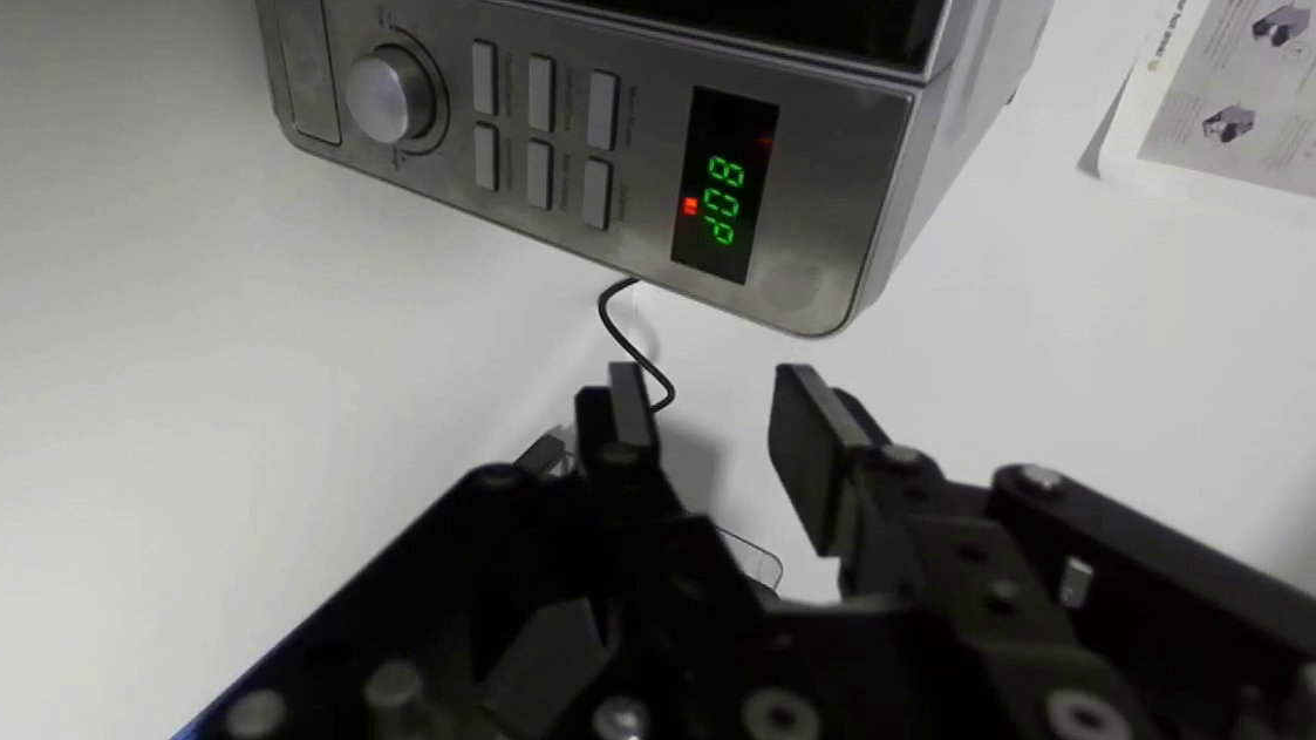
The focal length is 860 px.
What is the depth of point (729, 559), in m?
0.099
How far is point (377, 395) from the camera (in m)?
0.498
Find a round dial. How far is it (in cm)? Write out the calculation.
Position in the image: (390, 93)
Edge pixels: (369, 53), (410, 140)
Apparent size = sqrt((410 - 369)**2 + (140 - 53)**2) = 96 px
Real size ~ 3.0 cm
Distance = focal length * real size / apparent size = 860 * 3.0 / 96 = 26.9 cm
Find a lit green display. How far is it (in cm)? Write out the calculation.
Position in the image: (724, 185)
Edge pixels: (683, 178), (762, 193)
Apparent size = sqrt((762 - 683)**2 + (193 - 178)**2) = 80 px
Real size ~ 2.3 cm
Distance = focal length * real size / apparent size = 860 * 2.3 / 80 = 24.7 cm
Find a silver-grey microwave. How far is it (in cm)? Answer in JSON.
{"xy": [824, 190], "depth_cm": 21.3}
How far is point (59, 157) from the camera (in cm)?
28.9
